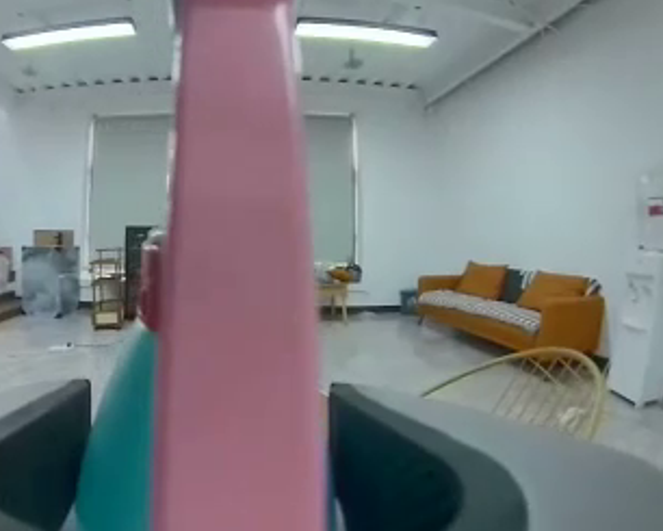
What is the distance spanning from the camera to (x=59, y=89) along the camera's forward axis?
288.7cm

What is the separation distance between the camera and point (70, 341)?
2.148 meters

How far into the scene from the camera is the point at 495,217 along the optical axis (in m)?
3.469

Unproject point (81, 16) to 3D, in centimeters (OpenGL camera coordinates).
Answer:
(-192.4, 213.0, -171.7)

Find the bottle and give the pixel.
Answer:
(224, 330)

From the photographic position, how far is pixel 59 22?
66.50 inches

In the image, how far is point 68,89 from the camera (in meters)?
2.933

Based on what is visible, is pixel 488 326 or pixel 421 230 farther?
pixel 421 230

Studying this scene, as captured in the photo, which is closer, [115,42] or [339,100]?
[115,42]

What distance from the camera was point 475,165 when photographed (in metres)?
3.648

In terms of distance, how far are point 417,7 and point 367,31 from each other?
0.674 m

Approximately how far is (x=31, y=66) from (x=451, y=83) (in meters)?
4.863

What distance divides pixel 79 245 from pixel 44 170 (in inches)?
45.55

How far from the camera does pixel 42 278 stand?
103.19 inches

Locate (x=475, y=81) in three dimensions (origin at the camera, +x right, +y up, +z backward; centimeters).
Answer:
(171.5, 195.2, -343.9)

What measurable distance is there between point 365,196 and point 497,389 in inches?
106.00

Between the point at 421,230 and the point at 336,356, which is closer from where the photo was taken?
the point at 336,356

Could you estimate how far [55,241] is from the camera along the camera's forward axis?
2928 millimetres
